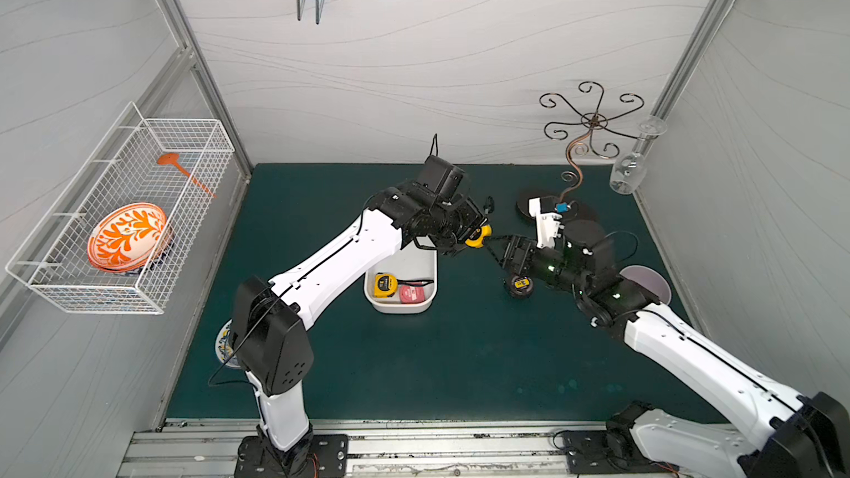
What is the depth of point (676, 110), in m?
1.073
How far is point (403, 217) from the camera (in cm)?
57.0
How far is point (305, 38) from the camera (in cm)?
94.5
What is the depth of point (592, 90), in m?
0.942
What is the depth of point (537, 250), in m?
0.693
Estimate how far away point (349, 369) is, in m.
0.863
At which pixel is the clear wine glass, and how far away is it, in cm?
(625, 172), 90.2 cm
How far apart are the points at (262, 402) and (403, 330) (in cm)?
40.7
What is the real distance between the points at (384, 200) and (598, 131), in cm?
54.6
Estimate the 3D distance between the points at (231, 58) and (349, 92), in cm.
29.0
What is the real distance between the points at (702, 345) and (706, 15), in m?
0.784
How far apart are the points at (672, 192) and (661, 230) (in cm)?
14.2
